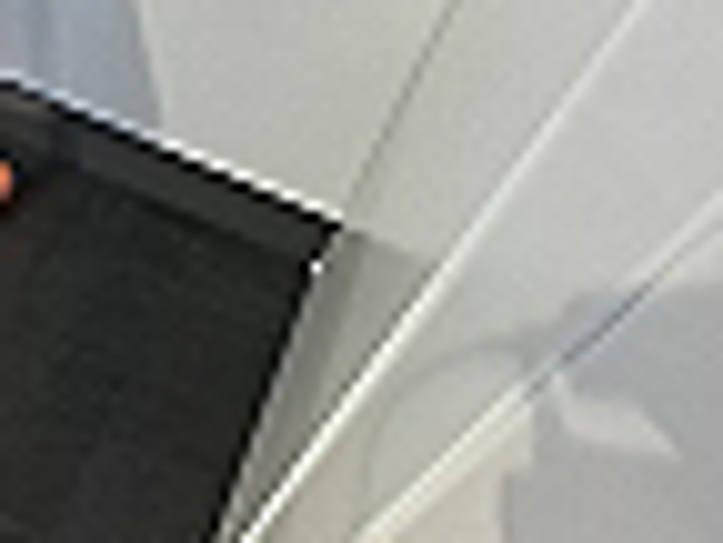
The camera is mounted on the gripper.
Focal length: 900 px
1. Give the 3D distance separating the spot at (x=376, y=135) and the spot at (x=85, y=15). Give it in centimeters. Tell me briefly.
The spot at (x=376, y=135) and the spot at (x=85, y=15) are 35.6 cm apart.
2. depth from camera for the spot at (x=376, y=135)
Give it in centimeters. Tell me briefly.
The spot at (x=376, y=135) sits 107.3 cm from the camera.
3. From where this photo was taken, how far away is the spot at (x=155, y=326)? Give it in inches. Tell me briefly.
The spot at (x=155, y=326) lies at roughly 44.4 in from the camera.
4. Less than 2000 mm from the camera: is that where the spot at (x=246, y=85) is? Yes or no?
Yes.
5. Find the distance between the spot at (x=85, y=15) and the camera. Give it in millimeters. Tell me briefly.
The distance between the lens and the spot at (x=85, y=15) is 1045 mm.
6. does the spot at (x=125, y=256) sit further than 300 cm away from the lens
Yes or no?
No.
